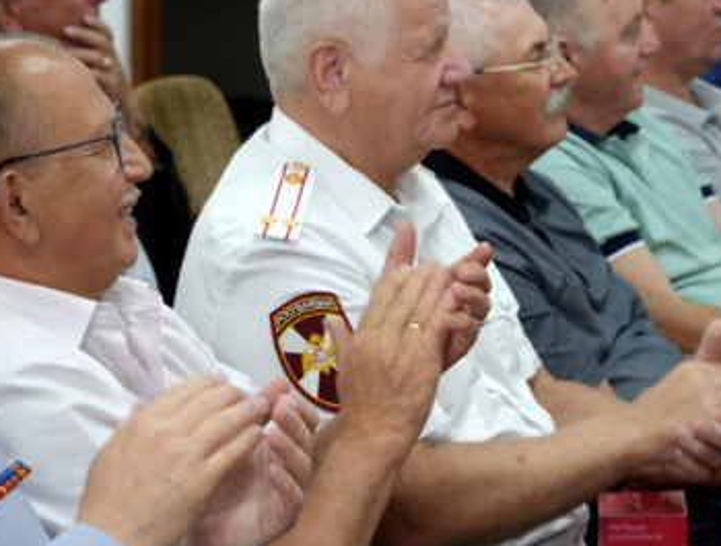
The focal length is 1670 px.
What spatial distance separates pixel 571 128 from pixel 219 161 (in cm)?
113

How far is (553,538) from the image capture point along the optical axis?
211 centimetres

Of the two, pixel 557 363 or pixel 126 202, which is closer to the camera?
pixel 126 202

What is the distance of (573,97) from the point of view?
309 centimetres

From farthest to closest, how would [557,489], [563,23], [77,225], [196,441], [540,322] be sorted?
[563,23], [540,322], [557,489], [77,225], [196,441]

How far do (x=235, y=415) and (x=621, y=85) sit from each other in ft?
6.17

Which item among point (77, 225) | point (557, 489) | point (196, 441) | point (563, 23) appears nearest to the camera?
point (196, 441)

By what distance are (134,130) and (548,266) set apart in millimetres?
1076

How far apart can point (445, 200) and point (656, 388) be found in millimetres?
409

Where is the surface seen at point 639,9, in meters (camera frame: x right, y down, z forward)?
(0.52, -0.49, 3.11)

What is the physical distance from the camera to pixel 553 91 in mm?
2575

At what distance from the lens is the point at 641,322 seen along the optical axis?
276 centimetres

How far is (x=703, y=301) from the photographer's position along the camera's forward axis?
317cm

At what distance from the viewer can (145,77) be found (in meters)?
5.79

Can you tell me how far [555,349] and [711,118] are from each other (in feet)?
4.47

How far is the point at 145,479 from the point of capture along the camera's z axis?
4.20 ft

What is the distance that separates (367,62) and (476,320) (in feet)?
1.56

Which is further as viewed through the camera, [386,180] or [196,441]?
[386,180]

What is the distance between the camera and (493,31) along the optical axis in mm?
2572

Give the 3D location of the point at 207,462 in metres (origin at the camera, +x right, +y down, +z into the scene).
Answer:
(-0.12, 0.15, 1.29)

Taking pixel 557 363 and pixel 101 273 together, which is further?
pixel 557 363

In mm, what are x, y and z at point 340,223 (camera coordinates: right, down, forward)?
(-24, -61, 2052)

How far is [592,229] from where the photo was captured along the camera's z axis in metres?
2.95
